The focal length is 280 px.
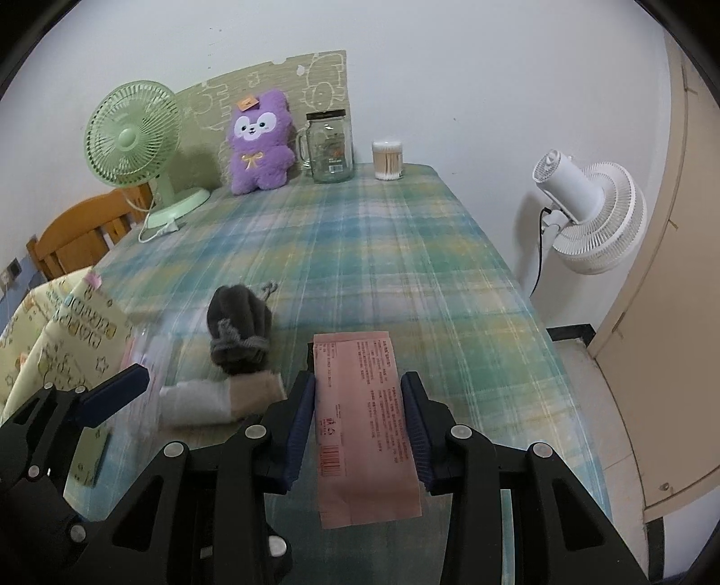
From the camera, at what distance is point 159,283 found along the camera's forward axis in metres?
0.293

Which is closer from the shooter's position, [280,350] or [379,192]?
[280,350]

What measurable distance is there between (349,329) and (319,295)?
51 mm

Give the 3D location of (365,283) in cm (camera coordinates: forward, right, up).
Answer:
(25.3, 0.7, 2.4)

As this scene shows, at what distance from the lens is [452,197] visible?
0.400 m

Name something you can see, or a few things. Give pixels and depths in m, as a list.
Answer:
- flat pink packet (362, 419): 0.108 m

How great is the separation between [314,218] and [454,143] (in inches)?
15.92

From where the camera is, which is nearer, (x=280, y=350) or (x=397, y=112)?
(x=280, y=350)

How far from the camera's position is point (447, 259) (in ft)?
0.897

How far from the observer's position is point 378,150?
0.445 metres

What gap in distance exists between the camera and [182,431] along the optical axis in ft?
0.504

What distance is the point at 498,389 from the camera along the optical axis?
0.163 metres

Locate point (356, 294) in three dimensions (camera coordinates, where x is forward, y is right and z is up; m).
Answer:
(0.244, -0.001, 0.014)

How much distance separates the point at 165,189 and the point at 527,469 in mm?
704

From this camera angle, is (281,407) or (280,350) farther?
(280,350)

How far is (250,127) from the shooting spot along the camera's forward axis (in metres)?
0.429

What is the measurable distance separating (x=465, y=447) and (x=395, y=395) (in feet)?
0.162

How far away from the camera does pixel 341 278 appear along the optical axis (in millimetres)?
261
